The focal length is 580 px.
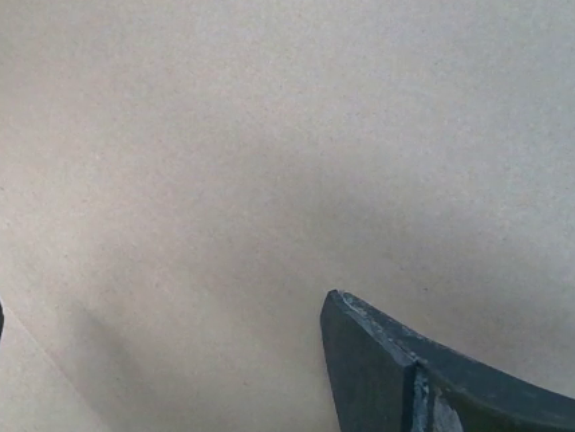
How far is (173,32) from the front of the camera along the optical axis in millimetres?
186

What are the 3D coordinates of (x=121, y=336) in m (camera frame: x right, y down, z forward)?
(-0.052, 0.038, 0.175)

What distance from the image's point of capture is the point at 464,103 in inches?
6.21

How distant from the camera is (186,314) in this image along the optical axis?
170 millimetres

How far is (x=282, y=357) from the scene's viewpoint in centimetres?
16.0

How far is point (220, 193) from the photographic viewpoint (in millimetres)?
173

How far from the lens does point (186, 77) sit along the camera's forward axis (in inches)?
7.18

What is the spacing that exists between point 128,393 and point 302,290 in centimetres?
6.3

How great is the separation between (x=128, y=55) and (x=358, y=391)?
13.0 cm

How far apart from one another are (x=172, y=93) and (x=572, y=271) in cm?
12.0

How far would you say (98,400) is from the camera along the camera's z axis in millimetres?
174

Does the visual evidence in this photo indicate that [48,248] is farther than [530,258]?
Yes

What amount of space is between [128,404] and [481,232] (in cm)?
11.1

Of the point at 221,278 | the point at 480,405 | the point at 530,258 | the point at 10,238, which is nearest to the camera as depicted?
the point at 480,405

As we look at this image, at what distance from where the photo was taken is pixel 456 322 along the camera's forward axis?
0.492 ft

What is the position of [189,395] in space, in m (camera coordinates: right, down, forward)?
(-0.029, 0.052, 0.166)

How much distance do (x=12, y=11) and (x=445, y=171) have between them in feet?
0.546

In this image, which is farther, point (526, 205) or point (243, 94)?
point (243, 94)

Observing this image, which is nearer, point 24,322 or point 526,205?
point 526,205

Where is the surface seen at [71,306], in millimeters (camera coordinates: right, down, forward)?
(-71, 30, 182)

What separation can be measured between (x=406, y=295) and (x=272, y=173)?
0.050m

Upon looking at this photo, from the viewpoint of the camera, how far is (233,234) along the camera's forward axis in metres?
0.170

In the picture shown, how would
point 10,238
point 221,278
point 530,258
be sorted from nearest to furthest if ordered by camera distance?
point 530,258
point 221,278
point 10,238
